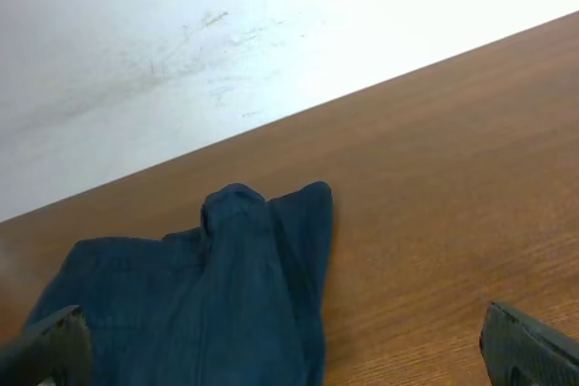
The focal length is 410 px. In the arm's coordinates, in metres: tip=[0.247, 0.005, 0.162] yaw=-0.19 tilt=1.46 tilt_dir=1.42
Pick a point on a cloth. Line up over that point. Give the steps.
Cloth: pixel (197, 299)
Going straight down, the gripper lands: below the picture
Error right in the picture ≈ -0.099 m
Error up in the picture ≈ 0.124 m
Picture right, in the arm's axes = (cos(yaw), sin(yaw)) = (cos(-0.19), sin(-0.19)) = (0.982, -0.189)
Picture up, in the arm's axes = (-sin(yaw), cos(yaw)) = (0.189, 0.982)
Move = error right × picture right + error up × picture up = -0.099 × (0.982, -0.189) + 0.124 × (0.189, 0.982) = (-0.074, 0.140) m
Goal = tip + move = (0.247, 0.005) + (-0.074, 0.140) = (0.173, 0.145) m
Length of the move = √((-0.074)² + 0.140²) = 0.158 m
Already lined up (within 0.02 m)? 0.158 ≥ 0.02, so no
